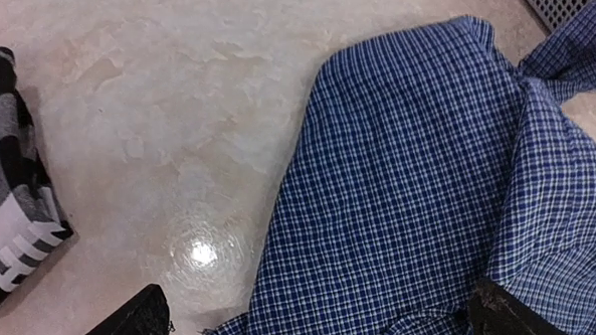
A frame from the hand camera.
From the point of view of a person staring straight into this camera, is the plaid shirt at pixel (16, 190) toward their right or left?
Right.
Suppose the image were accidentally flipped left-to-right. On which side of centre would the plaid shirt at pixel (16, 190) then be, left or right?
Right.
